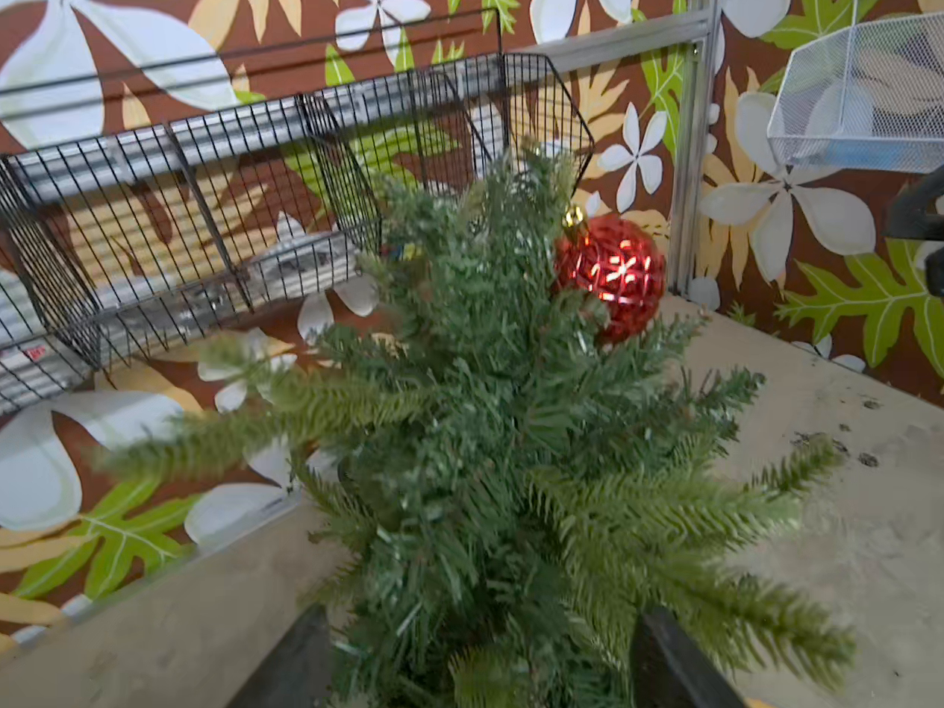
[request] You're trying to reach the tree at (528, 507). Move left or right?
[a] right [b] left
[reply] [a]
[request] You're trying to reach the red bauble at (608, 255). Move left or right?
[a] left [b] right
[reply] [b]
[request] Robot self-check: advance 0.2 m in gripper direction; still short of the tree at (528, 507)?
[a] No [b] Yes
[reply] [a]
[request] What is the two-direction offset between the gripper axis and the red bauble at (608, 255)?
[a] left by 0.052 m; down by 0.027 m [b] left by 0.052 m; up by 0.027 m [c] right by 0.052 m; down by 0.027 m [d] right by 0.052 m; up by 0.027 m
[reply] [d]
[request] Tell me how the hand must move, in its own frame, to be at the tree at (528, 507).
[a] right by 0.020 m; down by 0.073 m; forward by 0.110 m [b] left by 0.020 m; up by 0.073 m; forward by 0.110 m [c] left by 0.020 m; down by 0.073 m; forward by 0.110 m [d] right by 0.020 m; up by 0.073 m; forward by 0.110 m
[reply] [a]
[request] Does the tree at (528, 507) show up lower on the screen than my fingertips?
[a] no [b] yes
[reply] [a]
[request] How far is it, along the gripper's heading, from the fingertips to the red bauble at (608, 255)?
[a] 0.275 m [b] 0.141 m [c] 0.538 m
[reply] [b]
